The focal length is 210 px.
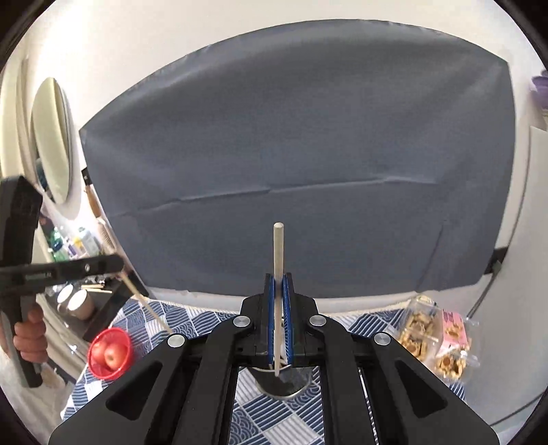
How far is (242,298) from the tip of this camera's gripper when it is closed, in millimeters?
489

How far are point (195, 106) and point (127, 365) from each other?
0.61 m

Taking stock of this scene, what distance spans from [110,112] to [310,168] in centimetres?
51.7

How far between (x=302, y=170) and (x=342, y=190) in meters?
0.08

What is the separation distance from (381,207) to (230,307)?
46.7cm

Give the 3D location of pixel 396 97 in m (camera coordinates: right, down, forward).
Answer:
(0.203, -0.216, 0.257)

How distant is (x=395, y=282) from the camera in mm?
451

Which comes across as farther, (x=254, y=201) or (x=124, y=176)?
(x=124, y=176)

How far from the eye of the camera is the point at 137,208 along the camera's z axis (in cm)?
49.2

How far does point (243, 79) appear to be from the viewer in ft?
0.96

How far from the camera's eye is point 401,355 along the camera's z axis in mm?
55

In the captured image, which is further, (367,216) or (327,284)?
(327,284)

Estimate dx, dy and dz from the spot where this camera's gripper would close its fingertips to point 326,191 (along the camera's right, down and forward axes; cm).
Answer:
(9.4, -10.2, 24.1)

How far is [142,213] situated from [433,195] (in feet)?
2.28

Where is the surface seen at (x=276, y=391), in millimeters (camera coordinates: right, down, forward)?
(5, 296, 296)

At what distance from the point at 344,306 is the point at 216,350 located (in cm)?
50.4

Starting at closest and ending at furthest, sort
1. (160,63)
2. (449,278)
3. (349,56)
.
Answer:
(349,56), (160,63), (449,278)

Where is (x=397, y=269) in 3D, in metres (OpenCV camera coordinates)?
(0.292, 0.099, 0.429)

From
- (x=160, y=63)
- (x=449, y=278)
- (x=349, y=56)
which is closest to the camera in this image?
(x=349, y=56)

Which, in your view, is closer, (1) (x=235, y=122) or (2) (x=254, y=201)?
(1) (x=235, y=122)

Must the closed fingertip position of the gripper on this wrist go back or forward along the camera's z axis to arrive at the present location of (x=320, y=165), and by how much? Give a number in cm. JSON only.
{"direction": "forward", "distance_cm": 22.0}

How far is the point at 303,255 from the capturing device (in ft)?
1.50

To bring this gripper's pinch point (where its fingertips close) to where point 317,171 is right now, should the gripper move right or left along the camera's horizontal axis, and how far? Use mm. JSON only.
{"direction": "right", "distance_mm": 76}

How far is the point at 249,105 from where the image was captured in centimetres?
31.8

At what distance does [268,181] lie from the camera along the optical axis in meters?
0.38

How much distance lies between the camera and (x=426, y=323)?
0.34 m

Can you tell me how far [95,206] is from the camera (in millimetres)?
526
